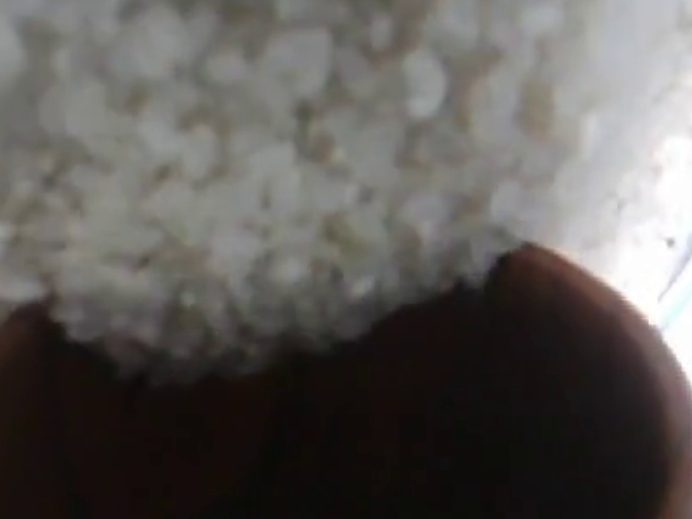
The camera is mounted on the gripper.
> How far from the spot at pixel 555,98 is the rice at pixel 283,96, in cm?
3.2 cm
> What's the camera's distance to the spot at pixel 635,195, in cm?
11.8 cm
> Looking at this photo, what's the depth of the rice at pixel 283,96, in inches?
3.4 in
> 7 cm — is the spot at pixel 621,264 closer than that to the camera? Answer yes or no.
No
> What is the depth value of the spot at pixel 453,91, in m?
0.093 m
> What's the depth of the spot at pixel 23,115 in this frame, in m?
0.079 m
